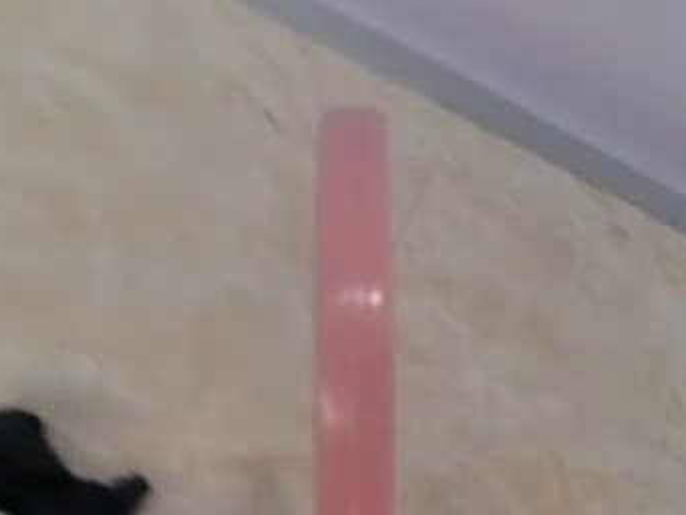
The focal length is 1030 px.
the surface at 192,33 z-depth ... 17.3 inches.
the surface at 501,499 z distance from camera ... 15.1 inches.
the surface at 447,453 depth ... 15.1 inches.
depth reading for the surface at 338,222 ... 5.2 inches.
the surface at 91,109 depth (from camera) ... 15.6 inches.
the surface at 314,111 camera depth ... 17.5 inches.
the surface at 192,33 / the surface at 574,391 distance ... 8.8 inches.
